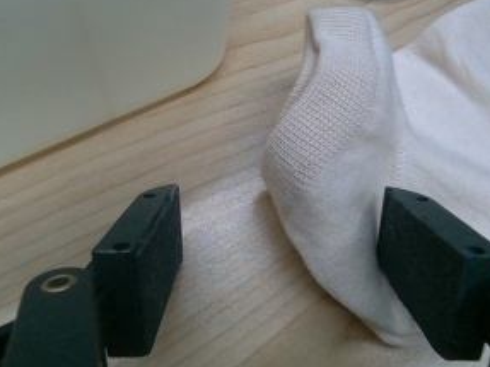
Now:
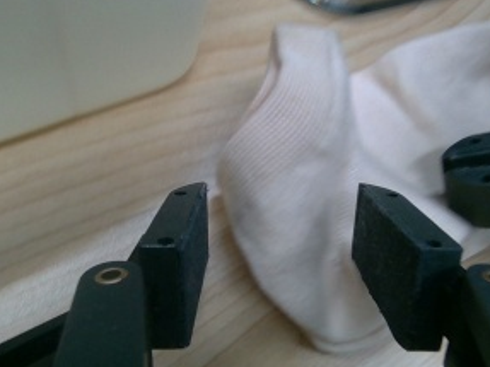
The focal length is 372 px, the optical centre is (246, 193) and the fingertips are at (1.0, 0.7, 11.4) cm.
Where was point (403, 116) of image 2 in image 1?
[455, 89]
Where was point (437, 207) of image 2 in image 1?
out of view
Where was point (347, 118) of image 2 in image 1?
[393, 98]
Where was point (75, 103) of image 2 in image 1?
[110, 107]
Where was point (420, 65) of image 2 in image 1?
[470, 32]
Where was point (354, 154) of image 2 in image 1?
[403, 134]
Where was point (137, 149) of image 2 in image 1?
[172, 147]
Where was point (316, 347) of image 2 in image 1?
[380, 338]
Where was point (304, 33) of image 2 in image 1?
[340, 14]
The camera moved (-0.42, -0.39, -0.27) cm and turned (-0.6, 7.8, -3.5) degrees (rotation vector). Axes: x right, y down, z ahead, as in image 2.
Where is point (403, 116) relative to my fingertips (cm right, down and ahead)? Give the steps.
Match in image 1: (455, 89)
Lens distortion: small, but the shift is too small to rely on once the turn is undone
Depth by eye ≈ 14.0 cm
Right of the camera = (x - centre x) * depth / focal length = (403 - 246) * 14.0 / 372 = 5.9 cm
Down from the camera = (y - centre y) * depth / focal length = (116 - 193) * 14.0 / 372 = -2.9 cm
Offset = (right, down, depth) - fingertips = (5.9, -2.9, 14.0) - (1.0, 0.7, 11.4) = (4.9, -3.6, 2.6) cm
If I closed now, would that point be between the fingertips? no
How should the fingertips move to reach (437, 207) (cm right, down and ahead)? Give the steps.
Match in image 1: out of view, so can't triangulate
Depth by eye ≈ 11.3 cm
Right of the camera = (x - centre x) * depth / focal length = (437 - 246) * 11.3 / 372 = 5.8 cm
Down from the camera = (y - centre y) * depth / focal length = (207 - 193) * 11.3 / 372 = 0.4 cm
Offset = (right, down, depth) - fingertips = (5.8, 0.4, 11.3) - (1.0, 0.7, 11.4) = (4.8, -0.3, -0.1) cm
If I closed now, would that point be between the fingertips? maybe
